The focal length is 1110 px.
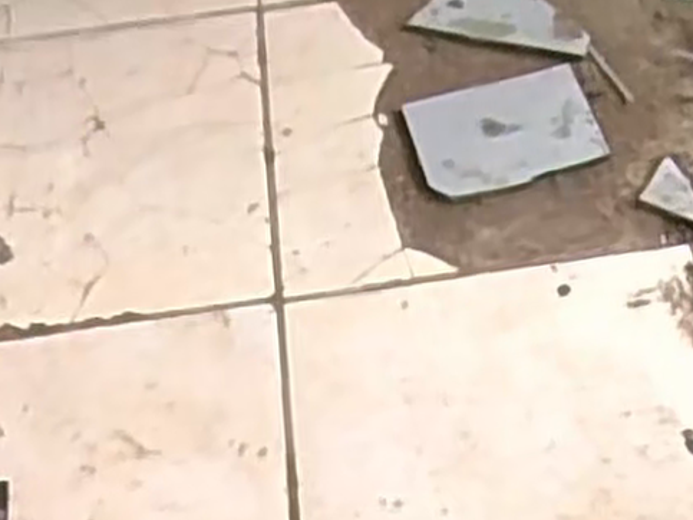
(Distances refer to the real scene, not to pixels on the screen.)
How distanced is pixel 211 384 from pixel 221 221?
17.1 centimetres

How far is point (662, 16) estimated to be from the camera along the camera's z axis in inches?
45.71

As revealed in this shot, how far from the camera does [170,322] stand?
3.418ft

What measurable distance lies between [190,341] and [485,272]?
280 mm

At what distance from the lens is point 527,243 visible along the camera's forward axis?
1042 mm

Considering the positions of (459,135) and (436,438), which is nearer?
(436,438)

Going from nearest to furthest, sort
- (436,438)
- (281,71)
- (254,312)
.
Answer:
(436,438) → (254,312) → (281,71)

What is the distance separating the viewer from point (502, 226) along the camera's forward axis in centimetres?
105.2

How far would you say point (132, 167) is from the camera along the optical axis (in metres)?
1.13

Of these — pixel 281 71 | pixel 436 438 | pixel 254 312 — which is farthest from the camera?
pixel 281 71

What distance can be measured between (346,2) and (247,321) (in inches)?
15.18

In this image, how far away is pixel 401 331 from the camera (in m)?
1.00

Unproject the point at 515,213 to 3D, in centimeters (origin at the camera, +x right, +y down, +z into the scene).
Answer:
(16.4, -4.5, 105.9)

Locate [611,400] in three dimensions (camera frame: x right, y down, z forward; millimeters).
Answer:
(232, 122, 948)

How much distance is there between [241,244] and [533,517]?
1.256 ft

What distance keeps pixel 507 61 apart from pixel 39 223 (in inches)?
19.45

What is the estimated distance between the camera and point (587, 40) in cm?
114.3

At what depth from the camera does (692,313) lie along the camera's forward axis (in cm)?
98.3

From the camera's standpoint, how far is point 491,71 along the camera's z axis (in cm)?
114.2

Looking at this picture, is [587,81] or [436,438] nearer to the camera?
[436,438]

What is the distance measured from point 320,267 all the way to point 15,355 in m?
0.29

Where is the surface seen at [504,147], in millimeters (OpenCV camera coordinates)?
(157, -111, 1089)

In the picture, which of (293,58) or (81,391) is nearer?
(81,391)
